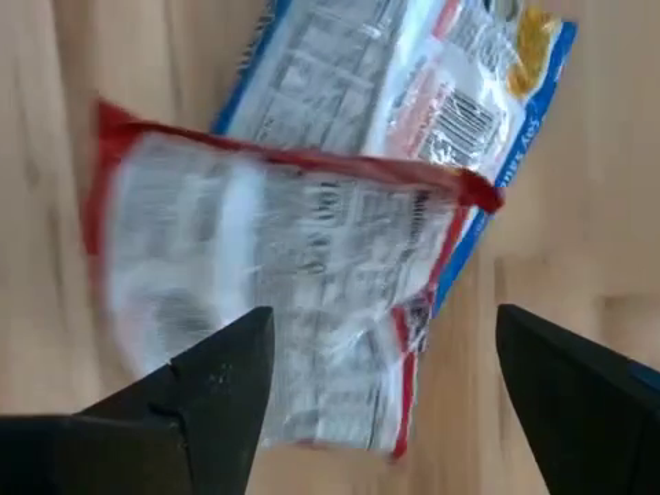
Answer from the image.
[request] I want the one farther from the camera, the surface at (x=147, y=63) or the white-maroon packet @ (x=272, y=261).
[A] the surface at (x=147, y=63)
[B] the white-maroon packet @ (x=272, y=261)
[reply] [A]
[request] I want the one farther from the camera, the surface at (x=567, y=242) or the surface at (x=312, y=94).
[A] the surface at (x=312, y=94)
[B] the surface at (x=567, y=242)
[reply] [B]
[request] I want the one farther from the camera, the surface at (x=26, y=72) or the surface at (x=300, y=206).
[A] the surface at (x=26, y=72)
[B] the surface at (x=300, y=206)
[reply] [A]
[request] I want the one farther from the camera, the surface at (x=601, y=360) or the blue-edged packet @ (x=453, y=83).
[A] the blue-edged packet @ (x=453, y=83)
[B] the surface at (x=601, y=360)
[reply] [A]
[request] How long would a straight line from the blue-edged packet @ (x=453, y=83) to the white-maroon packet @ (x=272, y=261) be?
[A] 5.1 in
[B] 7.3 in
[C] 3.6 in
[reply] [C]
